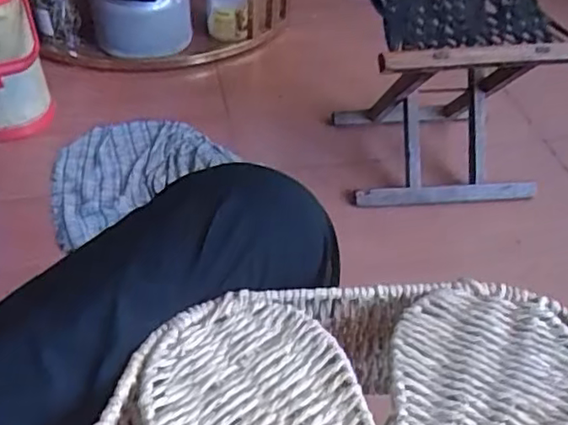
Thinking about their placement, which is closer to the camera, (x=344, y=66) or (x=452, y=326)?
(x=452, y=326)

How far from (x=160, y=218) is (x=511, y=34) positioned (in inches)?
29.07

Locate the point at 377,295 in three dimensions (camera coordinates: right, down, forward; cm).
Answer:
(5.8, 5.1, 39.1)

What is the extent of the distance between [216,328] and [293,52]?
1062 millimetres

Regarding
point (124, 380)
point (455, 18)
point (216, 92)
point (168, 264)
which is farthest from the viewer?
point (216, 92)

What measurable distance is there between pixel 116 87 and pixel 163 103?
10.3cm

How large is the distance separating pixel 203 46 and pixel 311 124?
326 millimetres

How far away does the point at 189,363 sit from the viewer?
34.4 centimetres

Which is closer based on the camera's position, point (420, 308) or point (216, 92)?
point (420, 308)

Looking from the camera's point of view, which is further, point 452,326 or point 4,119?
point 4,119

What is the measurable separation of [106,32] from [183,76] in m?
0.18

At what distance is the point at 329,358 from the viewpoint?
351 millimetres

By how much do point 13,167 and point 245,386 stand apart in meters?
0.93

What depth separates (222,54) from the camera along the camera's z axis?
1377 mm

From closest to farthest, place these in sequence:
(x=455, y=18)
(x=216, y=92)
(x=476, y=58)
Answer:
(x=476, y=58)
(x=455, y=18)
(x=216, y=92)

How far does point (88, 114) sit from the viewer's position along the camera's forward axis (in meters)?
1.34

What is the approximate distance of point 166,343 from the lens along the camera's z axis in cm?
35.1

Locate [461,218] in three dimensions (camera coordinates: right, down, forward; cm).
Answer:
(30.0, 1.0, 107.2)

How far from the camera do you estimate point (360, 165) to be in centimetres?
119.7

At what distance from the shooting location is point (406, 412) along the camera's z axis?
0.33 metres

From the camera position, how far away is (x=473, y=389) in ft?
1.12

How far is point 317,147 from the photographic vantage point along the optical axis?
1.28 meters

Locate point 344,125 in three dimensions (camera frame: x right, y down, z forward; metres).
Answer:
(0.117, -0.168, 1.222)
